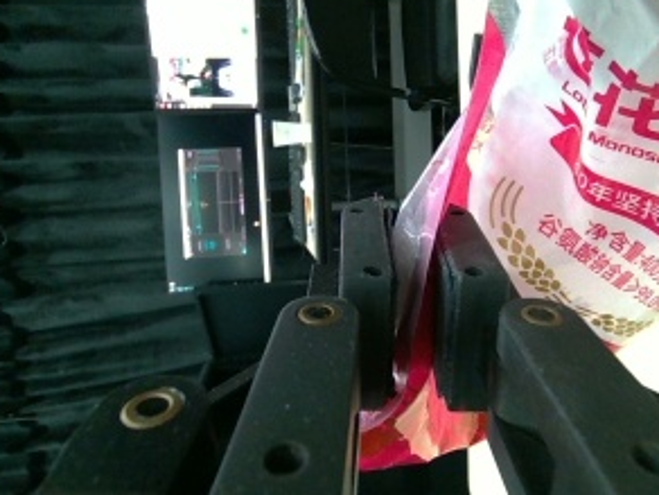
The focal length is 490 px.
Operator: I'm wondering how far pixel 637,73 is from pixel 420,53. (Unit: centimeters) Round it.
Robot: 122 centimeters.
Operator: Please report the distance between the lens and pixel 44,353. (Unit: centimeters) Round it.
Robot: 220 centimeters.
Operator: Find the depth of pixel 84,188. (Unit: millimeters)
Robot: 2158 millimeters.
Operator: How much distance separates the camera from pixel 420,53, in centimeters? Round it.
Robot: 126 centimeters.
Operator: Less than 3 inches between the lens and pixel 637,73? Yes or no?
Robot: No.
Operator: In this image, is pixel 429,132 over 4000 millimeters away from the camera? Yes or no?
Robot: No.
